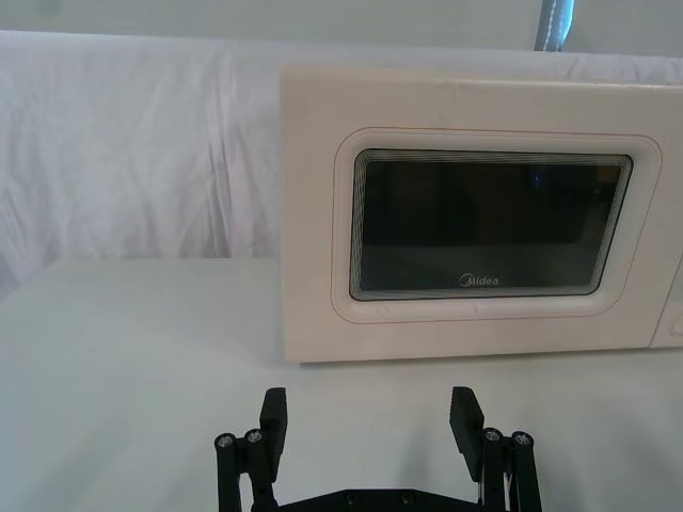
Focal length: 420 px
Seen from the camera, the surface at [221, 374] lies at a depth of 381 millimeters.
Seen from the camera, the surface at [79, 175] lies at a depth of 632 millimeters.
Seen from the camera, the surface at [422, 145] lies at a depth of 308 millimeters.
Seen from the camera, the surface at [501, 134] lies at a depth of 312 millimeters.
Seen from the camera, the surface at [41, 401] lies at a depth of 344 millimeters.
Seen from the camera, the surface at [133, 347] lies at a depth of 416 millimeters.
